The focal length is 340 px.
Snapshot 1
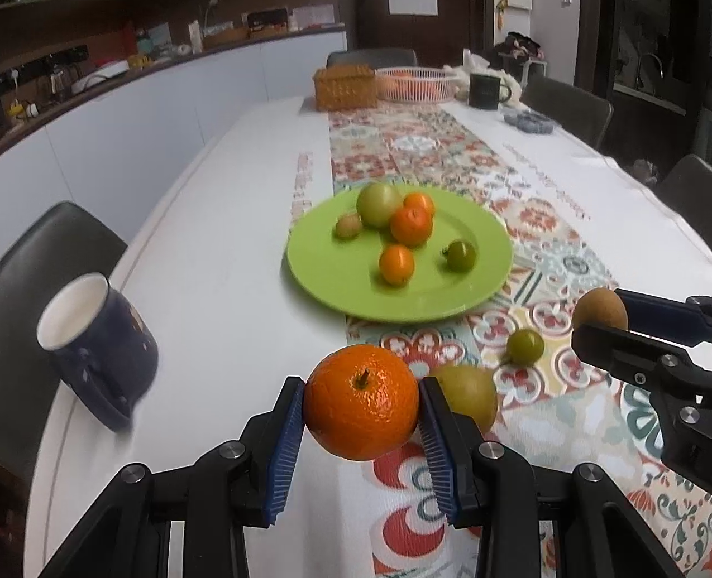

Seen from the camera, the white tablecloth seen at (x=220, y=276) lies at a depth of 34.3 centimetres.
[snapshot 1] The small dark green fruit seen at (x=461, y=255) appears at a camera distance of 29.9 centimetres.
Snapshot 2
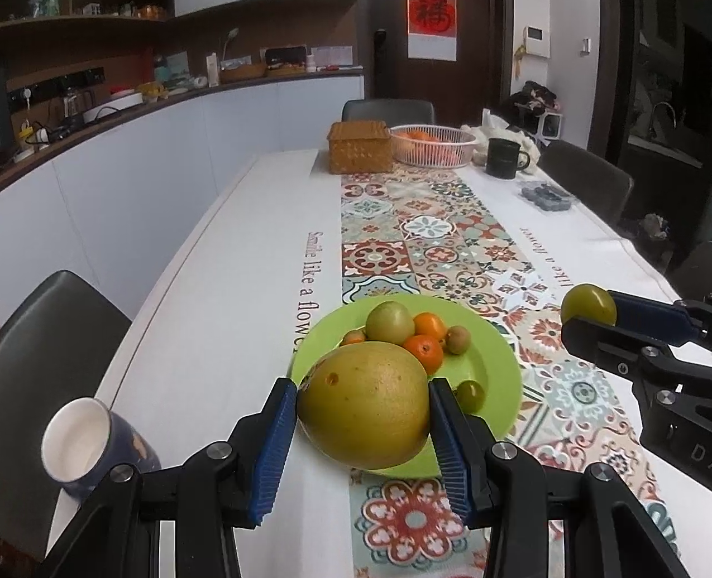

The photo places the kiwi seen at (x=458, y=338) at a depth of 33.3 centimetres.
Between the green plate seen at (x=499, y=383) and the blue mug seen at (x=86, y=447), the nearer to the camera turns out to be the blue mug.
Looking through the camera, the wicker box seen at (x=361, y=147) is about 79.0 centimetres away.
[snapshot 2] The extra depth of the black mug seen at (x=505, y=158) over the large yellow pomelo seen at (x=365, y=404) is 68.1 centimetres.
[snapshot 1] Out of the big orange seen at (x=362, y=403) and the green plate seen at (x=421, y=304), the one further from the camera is the green plate.
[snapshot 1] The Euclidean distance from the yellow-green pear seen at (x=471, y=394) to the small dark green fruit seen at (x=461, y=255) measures 15.3 centimetres.
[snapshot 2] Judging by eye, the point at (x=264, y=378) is 33.8 centimetres from the camera.
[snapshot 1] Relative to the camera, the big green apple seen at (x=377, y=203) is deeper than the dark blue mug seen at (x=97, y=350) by 15.3 centimetres.
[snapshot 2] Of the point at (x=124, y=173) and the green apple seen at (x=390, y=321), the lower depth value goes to the green apple seen at (x=390, y=321).
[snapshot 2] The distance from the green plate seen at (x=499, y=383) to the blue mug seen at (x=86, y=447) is 37.2 centimetres.
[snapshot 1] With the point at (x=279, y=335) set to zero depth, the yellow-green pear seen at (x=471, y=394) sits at -10.0 centimetres.
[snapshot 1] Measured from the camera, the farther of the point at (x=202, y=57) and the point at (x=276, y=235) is the point at (x=202, y=57).
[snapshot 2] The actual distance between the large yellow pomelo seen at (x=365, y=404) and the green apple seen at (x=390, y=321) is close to 23.2 centimetres.
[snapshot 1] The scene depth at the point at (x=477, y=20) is 171.1 centimetres.
